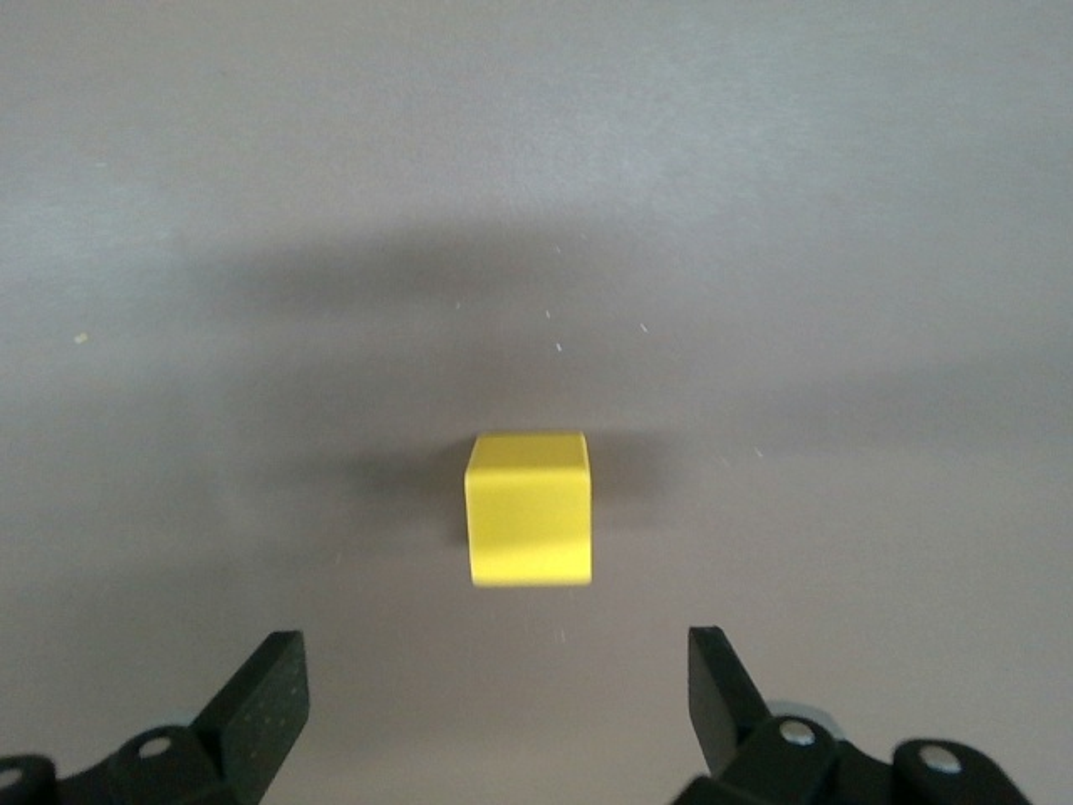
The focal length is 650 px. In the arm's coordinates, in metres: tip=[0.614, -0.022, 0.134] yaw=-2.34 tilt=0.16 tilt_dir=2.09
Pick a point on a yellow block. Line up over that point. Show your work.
Yellow block: pixel (527, 478)
Where the gripper would land: (521, 492)
Gap right in the picture ≈ 0.002 m
Gap up in the picture ≈ 0.005 m
Picture right, in the arm's axes = (cos(yaw), sin(yaw)) = (cos(-2.34), sin(-2.34)) = (-0.696, -0.718)
Picture up, in the arm's axes = (-sin(yaw), cos(yaw)) = (0.718, -0.696)
Move = gap right × picture right + gap up × picture up = 0.002 × (-0.696, -0.718) + 0.005 × (0.718, -0.696) = (0.002, -0.005) m
Target = tip + move = (0.614, -0.022) + (0.002, -0.005) = (0.616, -0.027) m
Distance to move = √(0.002² + (-0.005)²) = 0.005 m
Lined up to begin with (within 0.02 m)? 0.005 < 0.02, so yes
